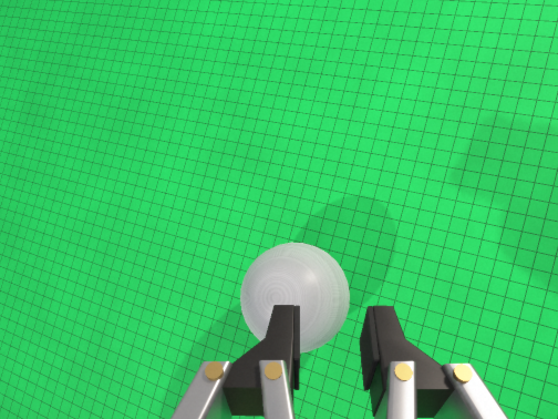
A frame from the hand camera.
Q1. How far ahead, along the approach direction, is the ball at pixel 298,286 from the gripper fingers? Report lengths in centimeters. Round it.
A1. 4 centimeters.

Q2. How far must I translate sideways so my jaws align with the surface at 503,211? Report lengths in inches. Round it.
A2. Right by 4 inches.

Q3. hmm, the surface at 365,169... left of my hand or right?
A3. Right.

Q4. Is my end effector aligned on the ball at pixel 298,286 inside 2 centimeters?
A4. No.

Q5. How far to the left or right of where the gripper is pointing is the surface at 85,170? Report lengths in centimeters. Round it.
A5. Left by 17 centimeters.

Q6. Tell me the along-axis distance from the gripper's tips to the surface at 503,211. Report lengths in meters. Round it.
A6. 0.09 meters.

